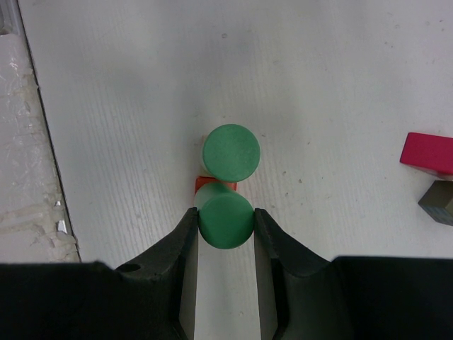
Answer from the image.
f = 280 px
Taking the red block at (428, 152) as the fixed target, in which direction, right or left, must the green cylinder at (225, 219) travel within the frame?
A. left
B. right
-> B
Suppose the gripper slides to the right. Is it moving away from the dark olive cube at (436, 202)?
A. No
B. Yes
-> A
Looking at the picture, is the red block at (428, 152) down or up from the green cylinder? Just say which.
A. down
B. up
-> B
The green cylinder stays put; to reach it, must the dark olive cube at (436, 202) move farther from the camera or closer to it?
A. closer
B. farther
-> A
Which is it for the green cylinder to reach the red block at (428, 152): farther from the camera, or closer to it?
A. closer
B. farther
-> B
